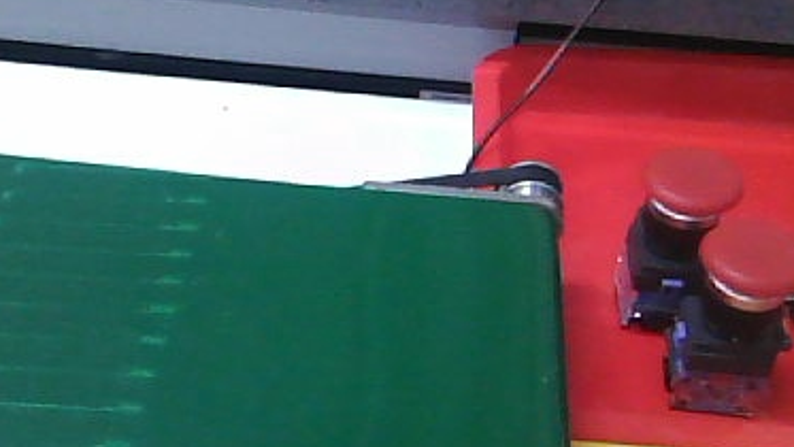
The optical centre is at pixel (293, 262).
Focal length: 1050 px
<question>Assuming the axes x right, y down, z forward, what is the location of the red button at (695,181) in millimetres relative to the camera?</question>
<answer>157, -32, 411</answer>
